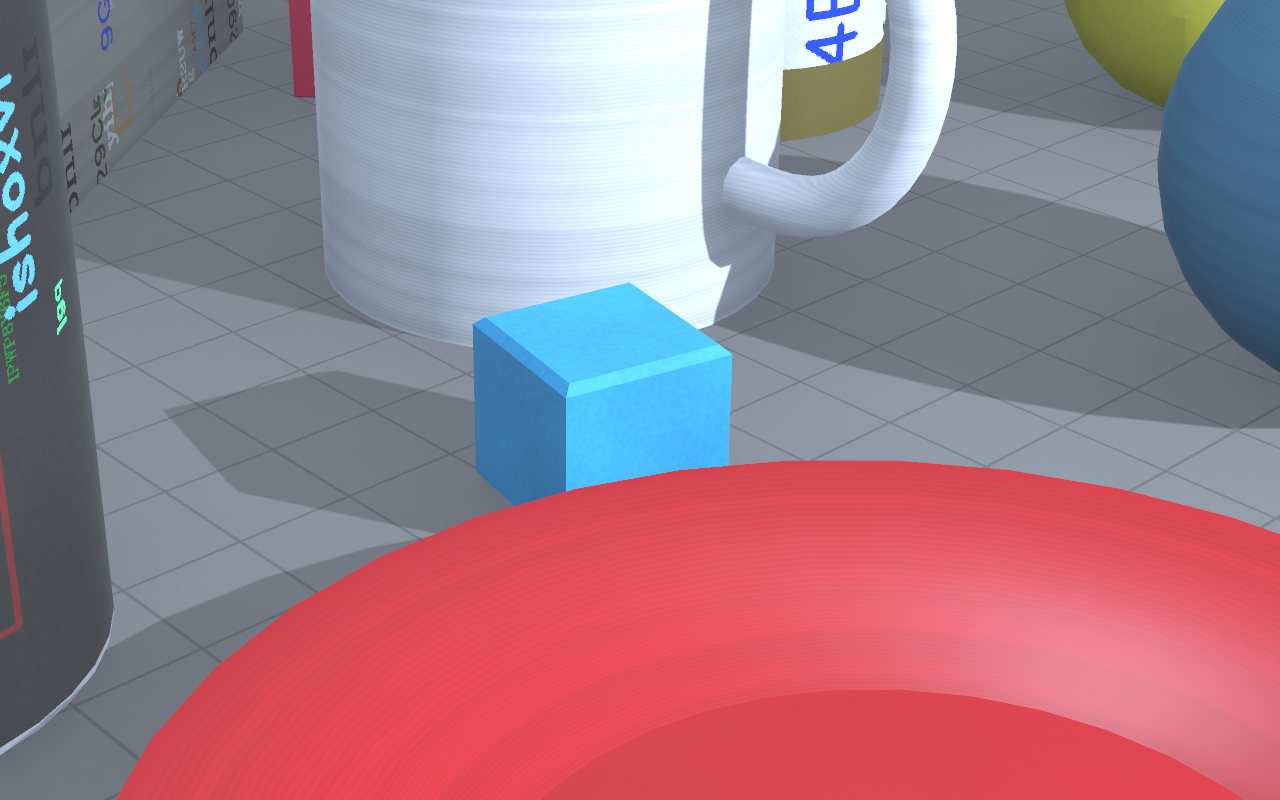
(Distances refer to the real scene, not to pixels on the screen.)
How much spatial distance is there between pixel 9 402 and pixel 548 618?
0.226 feet

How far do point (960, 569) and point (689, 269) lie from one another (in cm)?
9.7

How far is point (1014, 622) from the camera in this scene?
0.906ft

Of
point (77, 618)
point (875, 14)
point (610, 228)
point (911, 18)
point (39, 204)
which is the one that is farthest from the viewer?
point (875, 14)

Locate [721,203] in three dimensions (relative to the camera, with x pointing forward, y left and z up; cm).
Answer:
(36.3, -1.3, 3.2)

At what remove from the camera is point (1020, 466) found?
0.330 meters

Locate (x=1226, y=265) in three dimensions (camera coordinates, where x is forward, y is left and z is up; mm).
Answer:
(329, -86, 20)

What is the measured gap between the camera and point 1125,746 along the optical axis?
0.262 meters

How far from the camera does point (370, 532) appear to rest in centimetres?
31.1

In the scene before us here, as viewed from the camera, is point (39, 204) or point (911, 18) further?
point (911, 18)

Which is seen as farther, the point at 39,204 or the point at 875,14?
the point at 875,14

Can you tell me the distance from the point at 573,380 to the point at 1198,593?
0.277 feet

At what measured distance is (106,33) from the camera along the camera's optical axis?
0.419 metres

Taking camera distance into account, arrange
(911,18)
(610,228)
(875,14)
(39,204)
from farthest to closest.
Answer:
(875,14) → (610,228) → (911,18) → (39,204)

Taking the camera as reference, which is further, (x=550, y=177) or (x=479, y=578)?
(x=550, y=177)

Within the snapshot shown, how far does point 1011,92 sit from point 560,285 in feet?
0.521

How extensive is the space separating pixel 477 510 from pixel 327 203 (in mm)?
83

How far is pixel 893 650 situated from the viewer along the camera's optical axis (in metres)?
0.275

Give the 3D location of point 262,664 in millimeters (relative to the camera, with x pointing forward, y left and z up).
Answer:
(254, 43, -30)

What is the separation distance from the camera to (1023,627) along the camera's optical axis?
0.276 meters

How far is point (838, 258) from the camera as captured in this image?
0.397 meters

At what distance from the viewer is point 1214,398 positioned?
35.1cm

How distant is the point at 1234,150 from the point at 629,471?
0.327 feet
